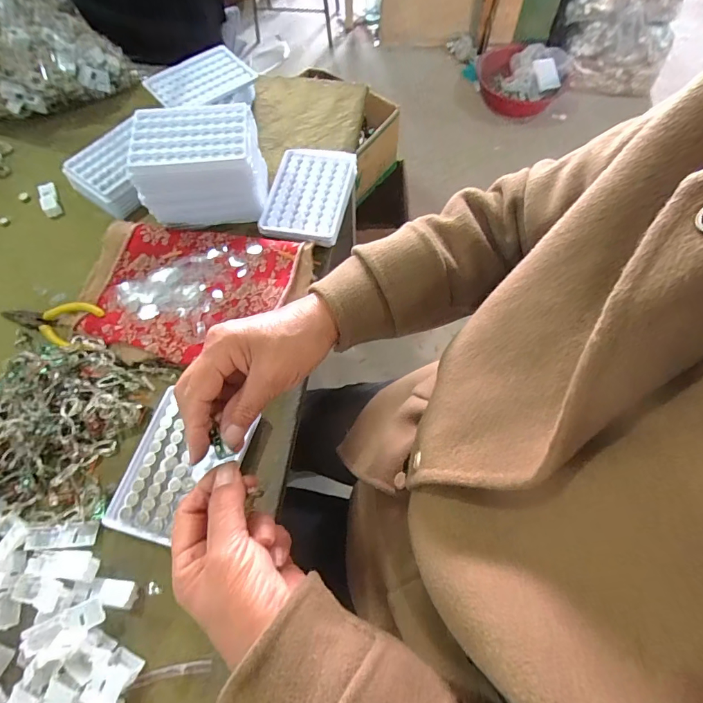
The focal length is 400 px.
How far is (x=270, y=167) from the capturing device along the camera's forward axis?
1.741 feet

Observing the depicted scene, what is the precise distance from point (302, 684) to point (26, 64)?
2.471 feet

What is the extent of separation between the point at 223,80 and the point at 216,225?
8.45 inches

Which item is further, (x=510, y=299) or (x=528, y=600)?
(x=510, y=299)

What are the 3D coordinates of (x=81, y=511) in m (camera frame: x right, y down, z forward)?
(-0.235, 0.139, 0.356)

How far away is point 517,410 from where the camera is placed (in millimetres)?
224

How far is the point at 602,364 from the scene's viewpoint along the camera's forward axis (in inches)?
5.91

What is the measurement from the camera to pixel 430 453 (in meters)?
0.256

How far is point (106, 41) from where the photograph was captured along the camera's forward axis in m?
0.572

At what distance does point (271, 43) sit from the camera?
175.8 cm

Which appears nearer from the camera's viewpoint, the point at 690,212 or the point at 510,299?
the point at 690,212

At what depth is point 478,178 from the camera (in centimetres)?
153.4

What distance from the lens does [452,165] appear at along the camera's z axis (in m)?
1.461

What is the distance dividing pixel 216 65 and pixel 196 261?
301 millimetres

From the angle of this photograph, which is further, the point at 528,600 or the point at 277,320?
the point at 277,320

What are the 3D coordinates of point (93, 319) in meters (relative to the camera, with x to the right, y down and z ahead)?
(-0.274, -0.035, 0.429)

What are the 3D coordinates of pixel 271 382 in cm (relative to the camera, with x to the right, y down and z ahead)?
(-5.4, 2.1, 27.2)

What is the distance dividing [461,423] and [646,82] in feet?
6.140

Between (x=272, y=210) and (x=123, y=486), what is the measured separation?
1.079 feet

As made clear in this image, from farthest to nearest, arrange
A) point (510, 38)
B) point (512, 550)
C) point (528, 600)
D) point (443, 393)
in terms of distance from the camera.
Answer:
point (510, 38) → point (443, 393) → point (512, 550) → point (528, 600)

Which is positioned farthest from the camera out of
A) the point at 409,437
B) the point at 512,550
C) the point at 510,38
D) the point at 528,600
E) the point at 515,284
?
the point at 510,38

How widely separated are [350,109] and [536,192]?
380 mm

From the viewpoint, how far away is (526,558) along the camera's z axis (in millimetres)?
199
